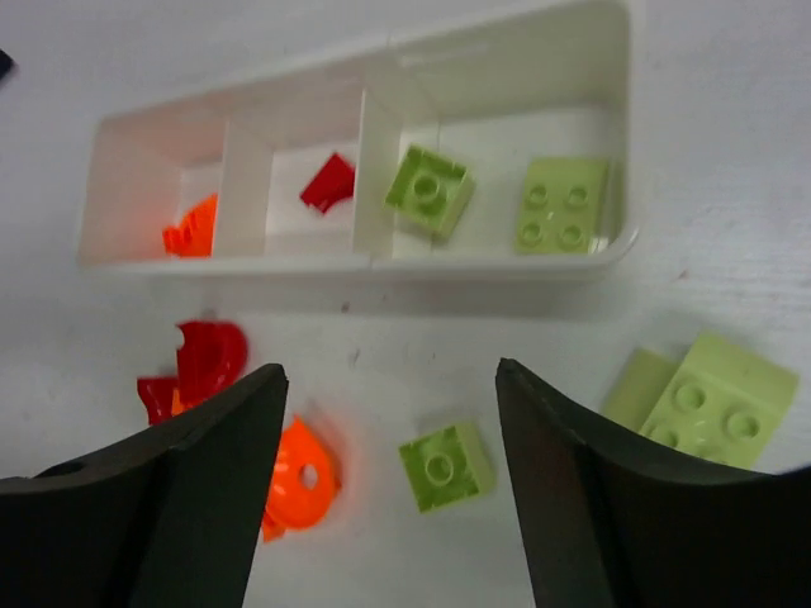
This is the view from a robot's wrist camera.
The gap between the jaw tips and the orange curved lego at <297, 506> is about 13.3 cm.
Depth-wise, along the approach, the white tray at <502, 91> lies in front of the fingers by 14.3 cm.
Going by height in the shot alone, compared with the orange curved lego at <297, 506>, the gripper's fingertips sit higher.
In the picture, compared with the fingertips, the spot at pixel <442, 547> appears lower.
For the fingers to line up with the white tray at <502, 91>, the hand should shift 4.9 cm to the right.
